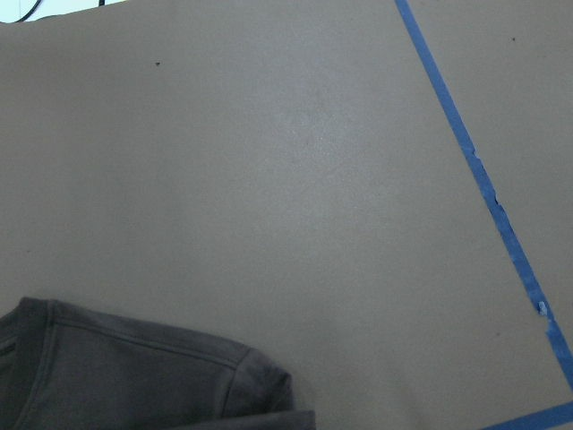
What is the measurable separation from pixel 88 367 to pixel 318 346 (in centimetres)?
14.7

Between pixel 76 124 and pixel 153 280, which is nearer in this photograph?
pixel 153 280

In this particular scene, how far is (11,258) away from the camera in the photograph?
11.49 inches

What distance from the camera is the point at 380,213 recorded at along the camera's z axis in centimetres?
29.5

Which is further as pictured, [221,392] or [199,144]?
[199,144]

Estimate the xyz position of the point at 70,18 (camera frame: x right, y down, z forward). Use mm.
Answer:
(-194, -174, 368)

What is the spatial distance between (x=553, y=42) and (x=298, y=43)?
0.697 ft

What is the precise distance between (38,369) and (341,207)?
0.227m

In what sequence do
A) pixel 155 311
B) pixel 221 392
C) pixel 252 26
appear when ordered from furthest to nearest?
1. pixel 252 26
2. pixel 155 311
3. pixel 221 392

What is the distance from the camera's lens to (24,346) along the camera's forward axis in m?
0.269

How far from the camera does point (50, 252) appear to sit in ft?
0.960

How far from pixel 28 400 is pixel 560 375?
12.98 inches

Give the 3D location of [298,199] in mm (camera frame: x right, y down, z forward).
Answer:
(8, -10, 300)

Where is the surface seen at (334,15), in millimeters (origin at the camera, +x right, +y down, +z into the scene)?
(41, -172, 360)

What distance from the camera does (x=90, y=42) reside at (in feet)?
1.173

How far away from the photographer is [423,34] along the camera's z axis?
0.350 metres

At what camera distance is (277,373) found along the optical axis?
25.8 cm

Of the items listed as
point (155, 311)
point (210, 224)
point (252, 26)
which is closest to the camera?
point (155, 311)

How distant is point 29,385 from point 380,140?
0.291 metres

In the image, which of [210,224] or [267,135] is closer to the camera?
[210,224]

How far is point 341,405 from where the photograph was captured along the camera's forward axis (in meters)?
0.252

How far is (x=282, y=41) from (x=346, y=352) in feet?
0.833

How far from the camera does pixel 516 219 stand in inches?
11.42
